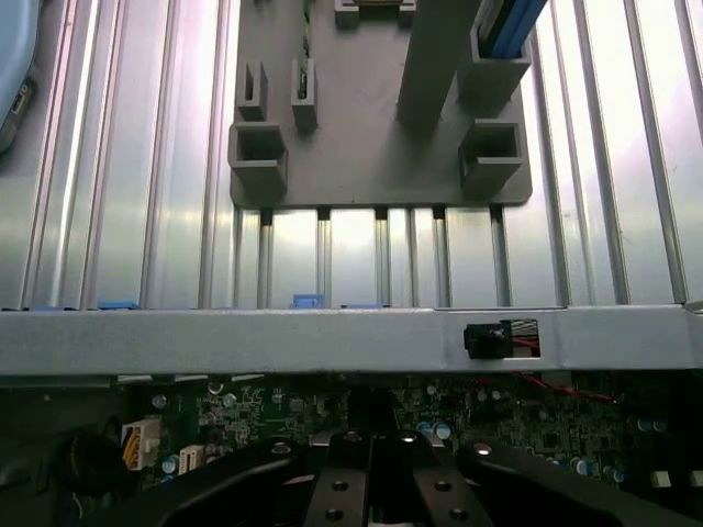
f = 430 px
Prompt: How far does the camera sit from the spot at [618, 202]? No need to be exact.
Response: 30 centimeters.

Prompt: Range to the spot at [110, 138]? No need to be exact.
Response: 31 centimeters.

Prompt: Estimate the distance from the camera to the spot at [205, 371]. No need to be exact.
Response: 11 centimeters.

